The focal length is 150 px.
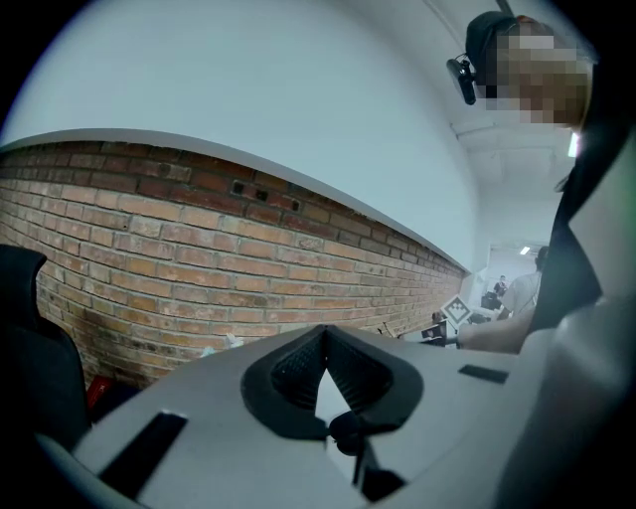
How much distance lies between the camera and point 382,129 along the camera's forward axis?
0.485 m

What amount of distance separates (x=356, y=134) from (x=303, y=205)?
31.2 cm

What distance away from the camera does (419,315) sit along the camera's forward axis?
115.3cm

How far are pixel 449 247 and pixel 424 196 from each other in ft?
2.038

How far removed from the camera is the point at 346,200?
49.9cm

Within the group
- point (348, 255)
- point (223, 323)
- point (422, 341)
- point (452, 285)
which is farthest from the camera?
point (452, 285)

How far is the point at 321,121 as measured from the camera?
0.364 m

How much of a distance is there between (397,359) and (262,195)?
512mm

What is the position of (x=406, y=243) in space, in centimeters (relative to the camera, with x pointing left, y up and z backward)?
(-55.3, 6.6, -87.4)

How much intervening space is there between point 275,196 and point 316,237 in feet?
0.686

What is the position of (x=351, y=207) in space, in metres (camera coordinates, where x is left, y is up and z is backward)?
(-0.121, 0.178, -0.556)

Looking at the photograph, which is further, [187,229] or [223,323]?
[223,323]

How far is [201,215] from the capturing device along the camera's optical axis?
372 mm

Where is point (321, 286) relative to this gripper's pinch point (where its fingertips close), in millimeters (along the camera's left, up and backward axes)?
(2, -84, -495)

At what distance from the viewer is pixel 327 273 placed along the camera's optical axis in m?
0.611

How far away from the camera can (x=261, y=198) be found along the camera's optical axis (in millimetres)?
453

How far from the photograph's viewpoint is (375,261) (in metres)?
0.745

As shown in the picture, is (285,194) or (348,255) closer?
(285,194)

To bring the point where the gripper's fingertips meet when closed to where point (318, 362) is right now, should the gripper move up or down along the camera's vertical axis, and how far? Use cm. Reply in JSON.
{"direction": "down", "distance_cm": 2.4}

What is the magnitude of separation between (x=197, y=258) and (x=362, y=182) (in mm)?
576

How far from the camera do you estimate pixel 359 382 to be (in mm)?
70

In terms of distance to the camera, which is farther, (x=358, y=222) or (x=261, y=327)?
(x=358, y=222)

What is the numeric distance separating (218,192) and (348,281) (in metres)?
0.612

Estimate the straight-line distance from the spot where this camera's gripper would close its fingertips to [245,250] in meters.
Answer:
0.424

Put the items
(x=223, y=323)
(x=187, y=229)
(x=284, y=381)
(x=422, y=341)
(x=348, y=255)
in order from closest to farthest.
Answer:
(x=284, y=381) → (x=422, y=341) → (x=187, y=229) → (x=223, y=323) → (x=348, y=255)

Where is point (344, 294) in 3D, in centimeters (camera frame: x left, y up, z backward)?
(-11.2, -19.1, -67.1)

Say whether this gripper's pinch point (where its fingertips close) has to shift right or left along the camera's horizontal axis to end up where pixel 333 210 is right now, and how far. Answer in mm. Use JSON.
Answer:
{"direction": "right", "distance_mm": 46}
